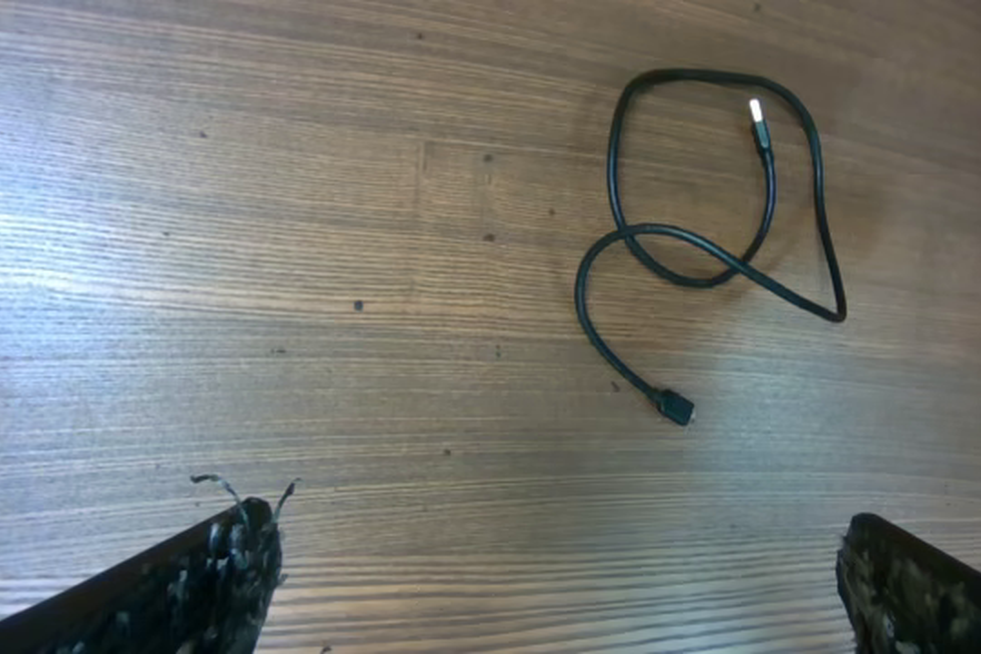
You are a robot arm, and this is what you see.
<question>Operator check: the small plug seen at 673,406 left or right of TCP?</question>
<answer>right</answer>
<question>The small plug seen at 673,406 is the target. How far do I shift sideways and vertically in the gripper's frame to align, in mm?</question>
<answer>right 64 mm, then down 129 mm</answer>
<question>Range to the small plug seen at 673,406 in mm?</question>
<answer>359 mm</answer>
